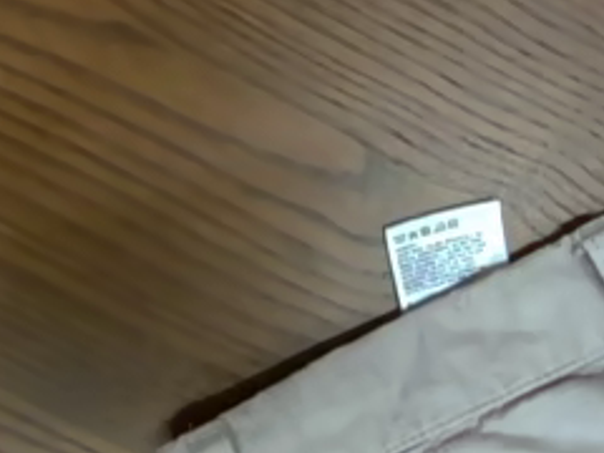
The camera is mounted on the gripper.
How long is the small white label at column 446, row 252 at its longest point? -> 1.5 inches
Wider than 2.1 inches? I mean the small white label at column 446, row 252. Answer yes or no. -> no
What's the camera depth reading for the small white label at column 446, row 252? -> 10.2 inches
